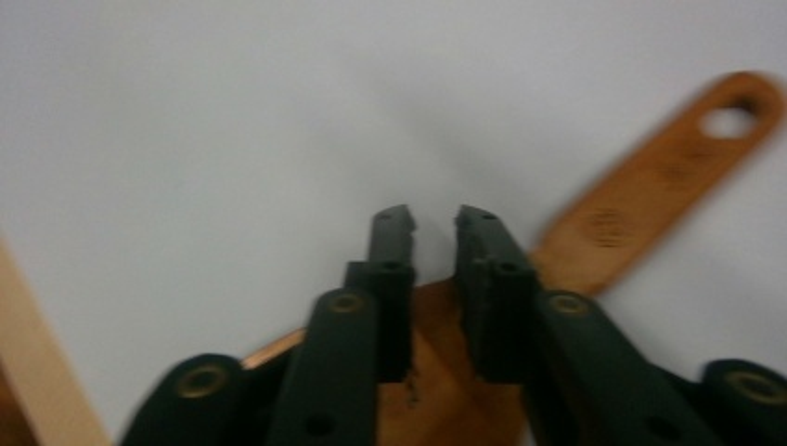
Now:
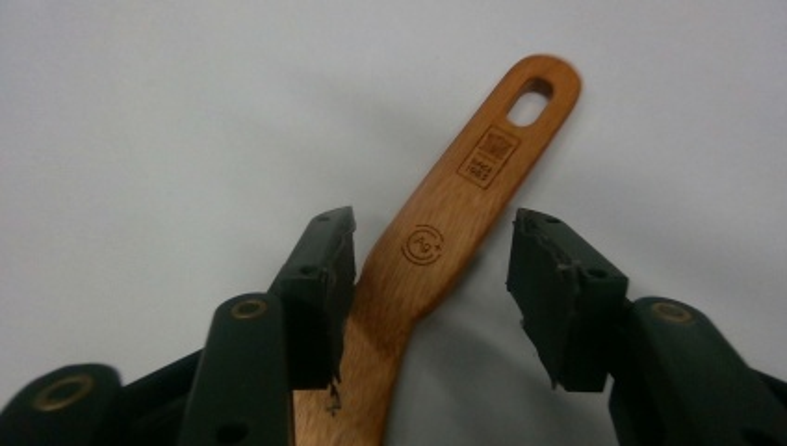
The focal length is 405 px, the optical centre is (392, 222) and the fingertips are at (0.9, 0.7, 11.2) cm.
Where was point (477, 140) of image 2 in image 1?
[674, 144]
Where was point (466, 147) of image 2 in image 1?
[662, 148]
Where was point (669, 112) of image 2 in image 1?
out of view
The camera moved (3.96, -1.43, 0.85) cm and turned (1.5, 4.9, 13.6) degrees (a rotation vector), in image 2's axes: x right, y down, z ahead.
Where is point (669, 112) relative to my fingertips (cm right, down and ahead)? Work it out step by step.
Same point in image 1: out of view, so can't triangulate
Depth ≈ 12.9 cm
Right of the camera = (x - centre x) * depth / focal length = (669 - 392) * 12.9 / 405 = 8.8 cm
Down from the camera = (y - centre y) * depth / focal length = (112 - 222) * 12.9 / 405 = -3.5 cm
Offset = (right, down, depth) - fingertips = (8.8, -3.5, 12.9) - (0.9, 0.7, 11.2) = (7.9, -4.2, 1.7) cm
Between the fingers? no
